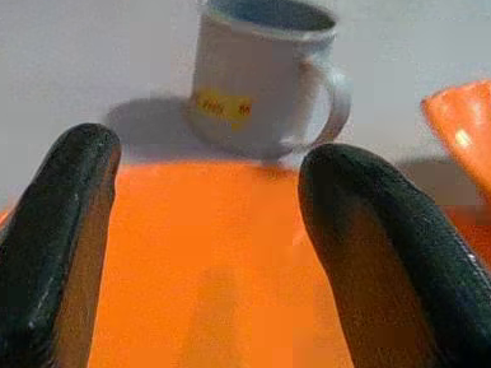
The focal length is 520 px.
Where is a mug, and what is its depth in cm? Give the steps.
Location: (265, 43)
Opposite edges: (196, 65), (348, 87)
Size in the image = sqrt((348 - 196)^2 + (87 - 65)^2) = 154 px
Physical size: about 8.9 cm
Distance = focal length * physical size / size in the image = 520 * 8.9 / 154 = 30.1 cm
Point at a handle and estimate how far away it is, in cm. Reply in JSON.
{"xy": [316, 66], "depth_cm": 27.2}
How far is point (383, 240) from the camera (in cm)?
7.1
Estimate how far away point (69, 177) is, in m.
0.080
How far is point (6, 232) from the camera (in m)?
0.069
